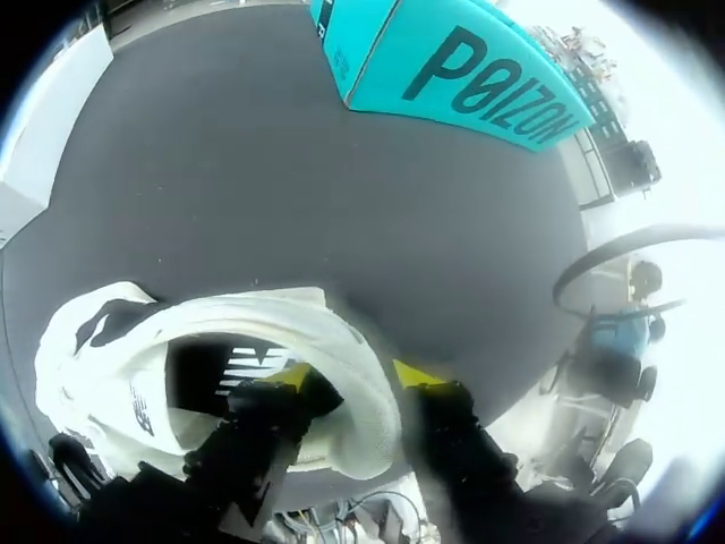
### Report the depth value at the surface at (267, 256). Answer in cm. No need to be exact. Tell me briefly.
Measured from the camera, the surface at (267, 256) is 17 centimeters away.

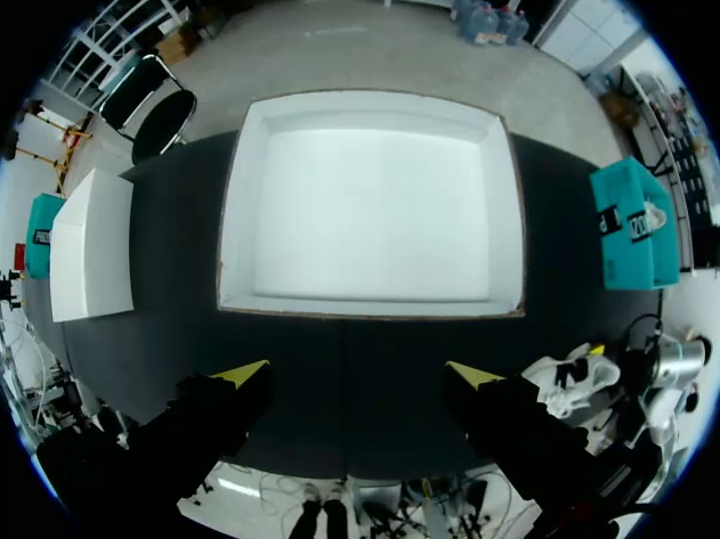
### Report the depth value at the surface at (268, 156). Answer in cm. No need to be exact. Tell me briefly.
Measured from the camera, the surface at (268, 156) is 35 centimeters away.

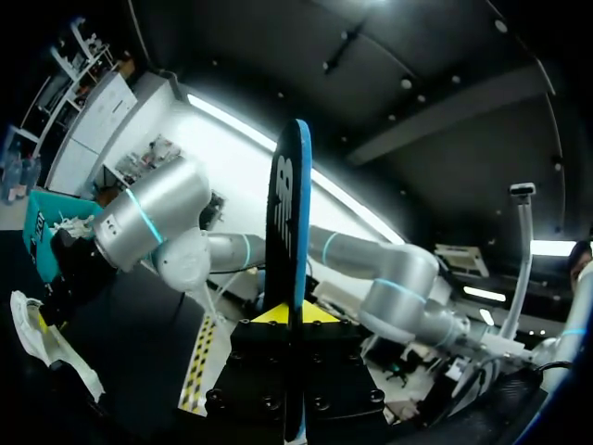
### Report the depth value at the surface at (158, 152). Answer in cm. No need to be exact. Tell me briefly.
Measured from the camera, the surface at (158, 152) is 262 centimeters away.

